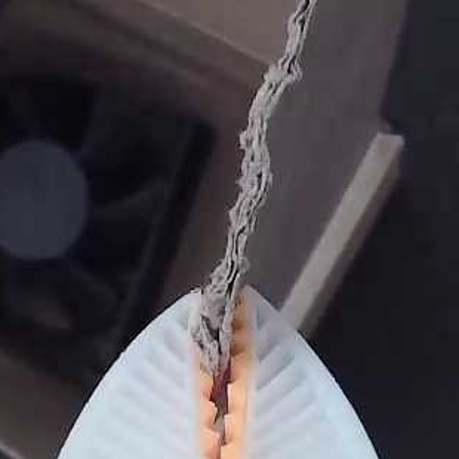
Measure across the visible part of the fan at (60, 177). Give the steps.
Actual span ≈ 9.9 cm
Opposite edges: (4, 343), (92, 85)
Apparent span = √((92 - 4)² + (343 - 85)²) = 273 px
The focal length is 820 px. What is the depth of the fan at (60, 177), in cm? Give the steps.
Distance = focal length × actual span / apparent span = 820 × 9.9 / 273 = 29.7 cm
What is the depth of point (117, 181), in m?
0.279
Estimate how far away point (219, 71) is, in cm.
28.2
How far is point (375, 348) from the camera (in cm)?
27.6
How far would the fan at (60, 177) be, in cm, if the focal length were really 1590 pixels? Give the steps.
Distance = focal length × actual span / apparent span = 1590 × 9.9 / 273 = 57.7 cm
